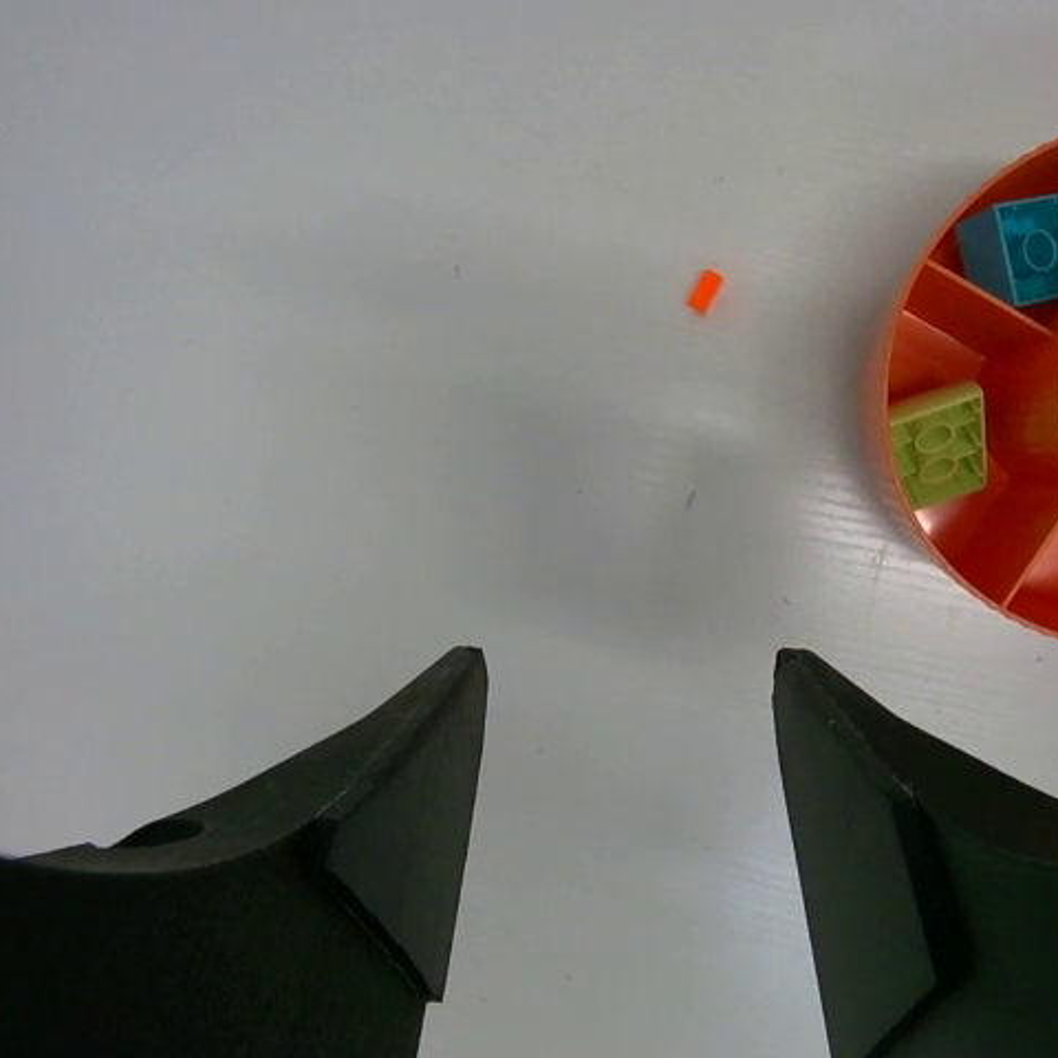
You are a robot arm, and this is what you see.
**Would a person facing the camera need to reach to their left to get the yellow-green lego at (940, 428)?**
yes

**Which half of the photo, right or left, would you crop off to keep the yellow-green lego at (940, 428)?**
left

